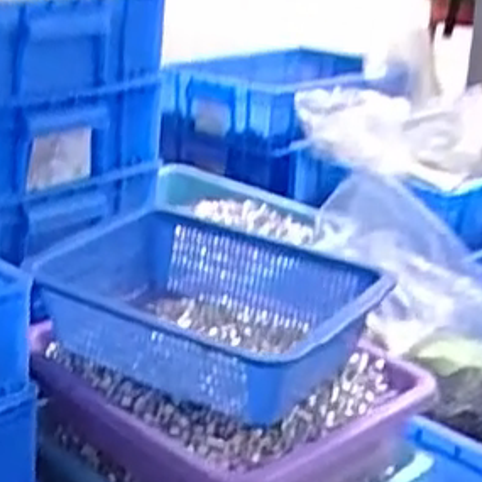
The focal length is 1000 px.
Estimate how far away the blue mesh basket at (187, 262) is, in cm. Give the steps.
Edge pixels: (26, 264), (349, 357)
Actual size: about 33.9 cm
Apparent size = sqrt((349 - 26)^2 + (357 - 264)^2) = 336 px
Depth = focal length * actual size / apparent size = 1000 * 33.9 / 336 = 100.9 cm
